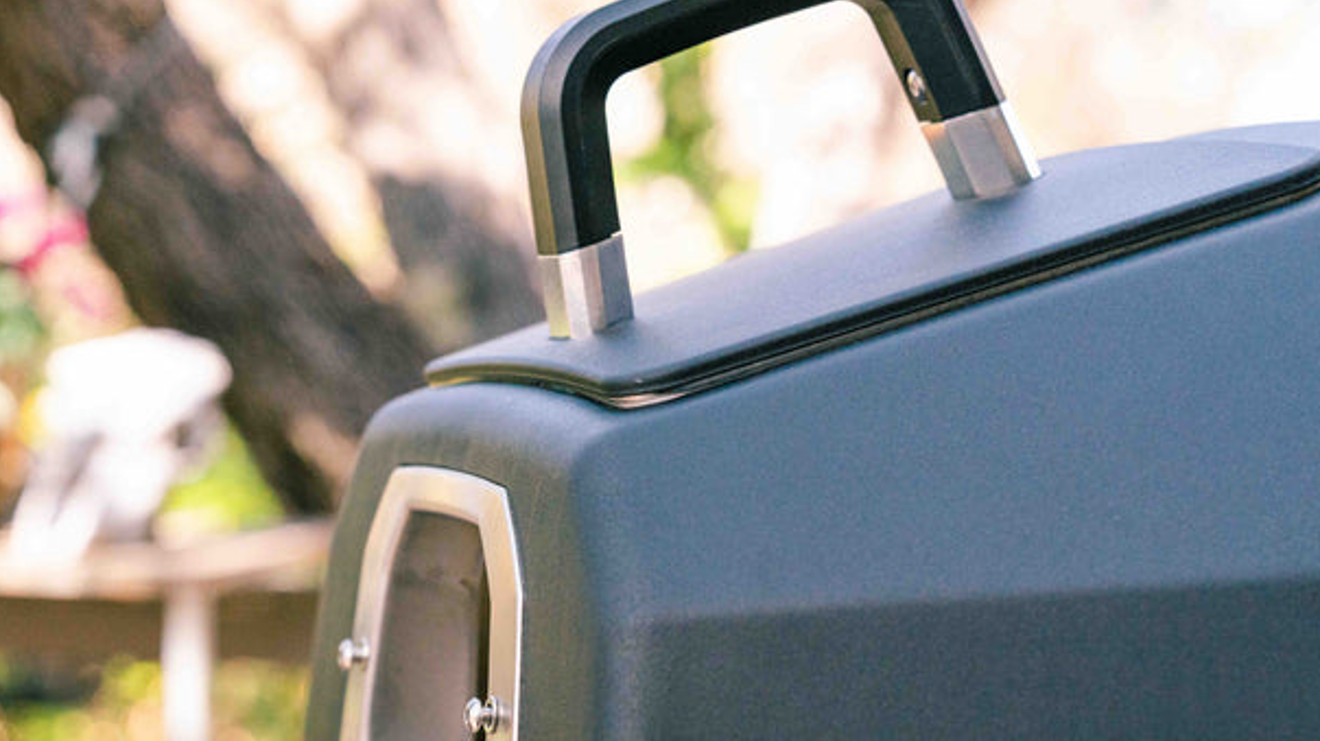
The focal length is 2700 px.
Q1. the depth at the black grill lid located at column 901, row 269, in centimeters?
A1. 66.9 centimetres

